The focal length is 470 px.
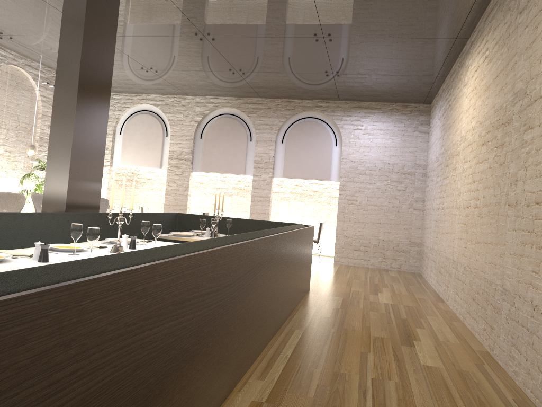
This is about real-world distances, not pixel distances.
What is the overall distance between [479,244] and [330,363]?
2461mm

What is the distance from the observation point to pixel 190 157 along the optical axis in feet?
39.0

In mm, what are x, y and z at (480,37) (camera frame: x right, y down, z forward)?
(2668, -1853, 5962)

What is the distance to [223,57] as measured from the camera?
857 cm

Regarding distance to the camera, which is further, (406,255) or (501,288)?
(406,255)

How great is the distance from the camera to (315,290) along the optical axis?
722 cm

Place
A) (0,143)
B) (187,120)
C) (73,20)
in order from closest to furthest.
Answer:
(73,20)
(0,143)
(187,120)

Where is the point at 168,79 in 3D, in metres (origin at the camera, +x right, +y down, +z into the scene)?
(-2.31, -2.34, 10.54)

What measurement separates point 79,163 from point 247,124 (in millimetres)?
6471

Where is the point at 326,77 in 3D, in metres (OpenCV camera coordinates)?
(1.11, -2.11, 9.29)

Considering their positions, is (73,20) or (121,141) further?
(121,141)

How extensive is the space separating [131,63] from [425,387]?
8.19 m

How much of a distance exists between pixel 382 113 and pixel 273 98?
2.64 meters

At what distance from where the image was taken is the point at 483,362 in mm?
4203

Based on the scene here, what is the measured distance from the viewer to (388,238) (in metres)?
10.8

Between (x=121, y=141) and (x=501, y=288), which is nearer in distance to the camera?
(x=501, y=288)

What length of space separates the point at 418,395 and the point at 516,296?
49.6 inches

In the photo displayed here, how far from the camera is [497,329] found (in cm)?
434

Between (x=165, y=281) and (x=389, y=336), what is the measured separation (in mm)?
3545

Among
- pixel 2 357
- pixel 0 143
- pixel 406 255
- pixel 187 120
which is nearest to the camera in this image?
pixel 2 357

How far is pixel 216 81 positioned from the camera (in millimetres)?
10329

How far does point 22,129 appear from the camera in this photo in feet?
31.4

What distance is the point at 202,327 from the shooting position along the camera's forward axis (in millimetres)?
2416
